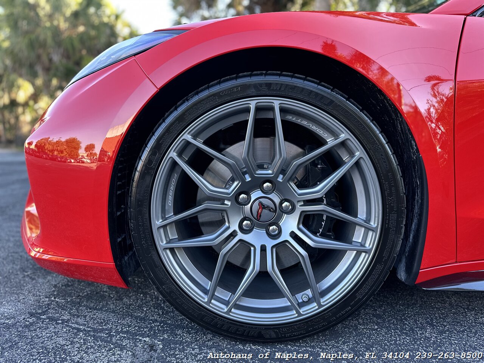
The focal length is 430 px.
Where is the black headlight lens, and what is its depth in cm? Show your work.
Location: (126, 51)
Edge pixels: (67, 85), (185, 30)
Size in the image = sqrt((185 - 67)**2 + (85 - 30)**2) = 130 px
Physical size ~ 33.5 cm
Depth = focal length * physical size / size in the image = 430 * 33.5 / 130 = 110.8 cm
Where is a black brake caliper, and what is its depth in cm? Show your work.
Location: (328, 199)
Edge pixels: (312, 146), (325, 238)
Size in the image = sqrt((325 - 312)**2 + (238 - 146)**2) = 93 px
Physical size ~ 24.8 cm
Depth = focal length * physical size / size in the image = 430 * 24.8 / 93 = 114.7 cm
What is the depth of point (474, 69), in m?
0.970
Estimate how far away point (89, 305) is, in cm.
119.8
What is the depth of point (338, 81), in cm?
108.0
